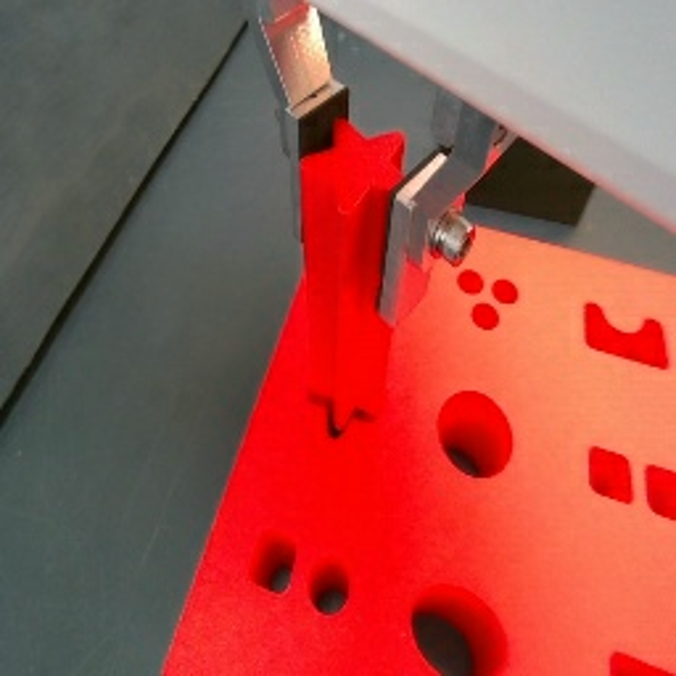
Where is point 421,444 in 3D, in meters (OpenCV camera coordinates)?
(0.044, 0.037, 0.199)

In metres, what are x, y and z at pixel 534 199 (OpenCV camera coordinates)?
(0.164, -0.085, 0.328)

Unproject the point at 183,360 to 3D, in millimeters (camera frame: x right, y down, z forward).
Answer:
(-101, 10, 284)

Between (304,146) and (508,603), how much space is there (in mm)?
154

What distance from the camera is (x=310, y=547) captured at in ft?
0.59

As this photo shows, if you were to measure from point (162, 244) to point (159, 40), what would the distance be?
6.81 inches

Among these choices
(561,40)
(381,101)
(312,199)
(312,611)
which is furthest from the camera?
(381,101)

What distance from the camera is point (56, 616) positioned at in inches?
8.39

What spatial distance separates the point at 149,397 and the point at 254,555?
5.19 inches

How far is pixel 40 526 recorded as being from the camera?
0.769 feet

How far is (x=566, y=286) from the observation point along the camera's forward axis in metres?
0.24

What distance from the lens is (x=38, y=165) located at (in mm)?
298

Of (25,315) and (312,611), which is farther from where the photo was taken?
(25,315)

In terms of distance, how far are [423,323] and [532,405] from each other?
63 millimetres

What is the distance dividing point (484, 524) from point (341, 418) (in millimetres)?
72

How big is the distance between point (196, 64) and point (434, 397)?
1.234ft

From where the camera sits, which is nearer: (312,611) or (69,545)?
(312,611)

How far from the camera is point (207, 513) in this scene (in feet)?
0.77

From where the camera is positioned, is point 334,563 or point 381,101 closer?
point 334,563

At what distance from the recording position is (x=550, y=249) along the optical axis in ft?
0.83

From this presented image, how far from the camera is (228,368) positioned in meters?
0.28

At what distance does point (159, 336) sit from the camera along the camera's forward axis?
29.3 cm

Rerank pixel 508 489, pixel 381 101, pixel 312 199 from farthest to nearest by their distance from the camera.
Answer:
pixel 381 101
pixel 508 489
pixel 312 199
